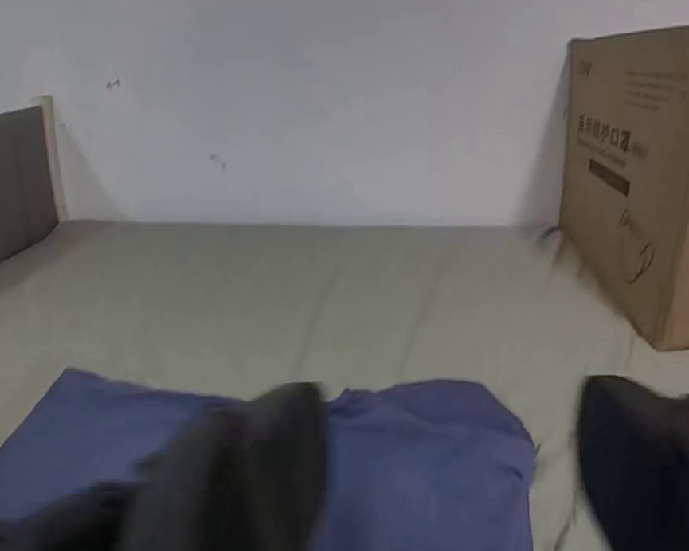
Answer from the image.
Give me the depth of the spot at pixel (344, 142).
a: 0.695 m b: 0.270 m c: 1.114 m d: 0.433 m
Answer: c
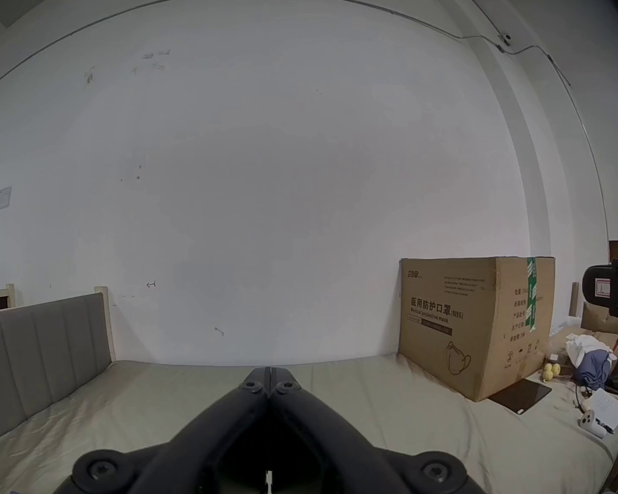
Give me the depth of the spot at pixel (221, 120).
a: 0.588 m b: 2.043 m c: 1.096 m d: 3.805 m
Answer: c
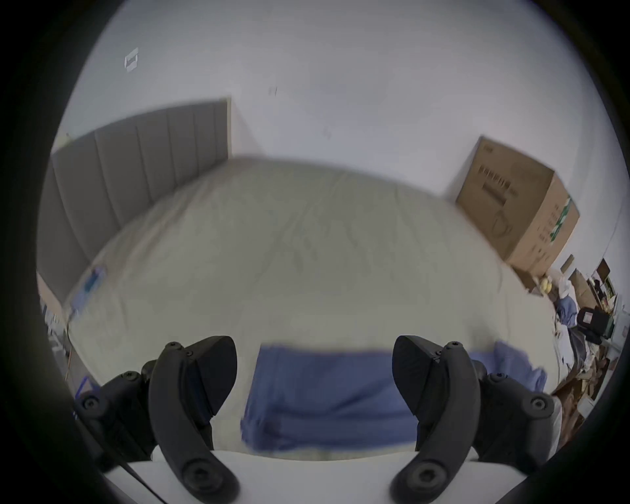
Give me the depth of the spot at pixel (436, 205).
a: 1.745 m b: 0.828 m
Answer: b
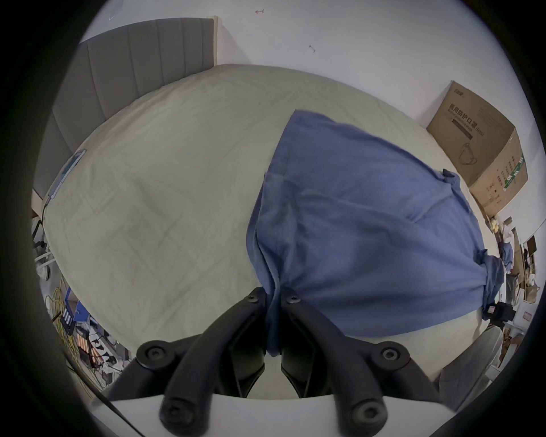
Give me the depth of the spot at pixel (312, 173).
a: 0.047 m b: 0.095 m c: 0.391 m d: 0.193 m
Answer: d
